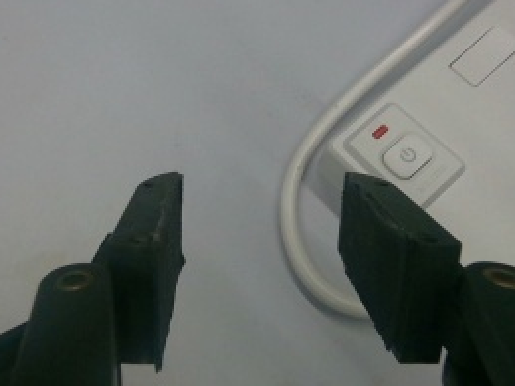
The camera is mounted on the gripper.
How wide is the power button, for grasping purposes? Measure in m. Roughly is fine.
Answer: 0.01 m
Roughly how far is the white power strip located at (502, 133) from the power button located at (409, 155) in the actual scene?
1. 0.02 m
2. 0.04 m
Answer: 2. 0.04 m
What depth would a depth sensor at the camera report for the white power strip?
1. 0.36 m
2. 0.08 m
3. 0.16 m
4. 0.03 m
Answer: 3. 0.16 m
